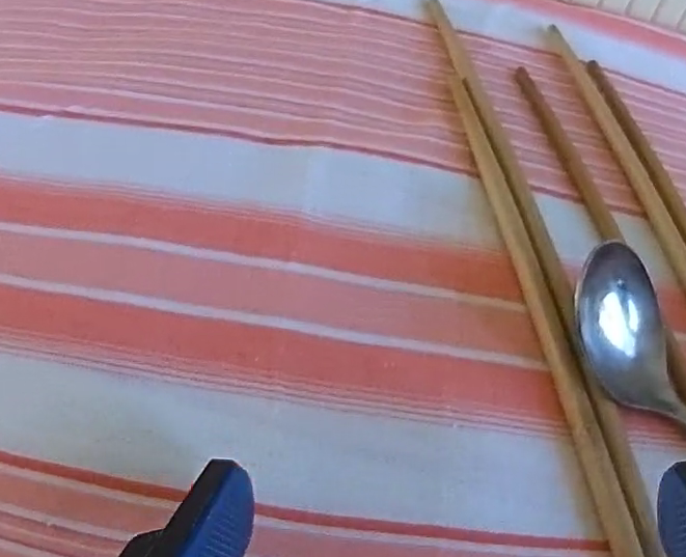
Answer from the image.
Between the spot at pixel (543, 168) and the spot at pixel (31, 221), the more distant from the lens is the spot at pixel (543, 168).
The straight-line distance between the spot at pixel (543, 168) and the spot at pixel (505, 485) is 107 mm.
Between the spot at pixel (505, 485) and the spot at pixel (387, 71), the one more in the foreground is the spot at pixel (505, 485).
In terms of distance to the camera, between the spot at pixel (112, 531) and the spot at pixel (287, 124) the larger belongs to the spot at pixel (287, 124).
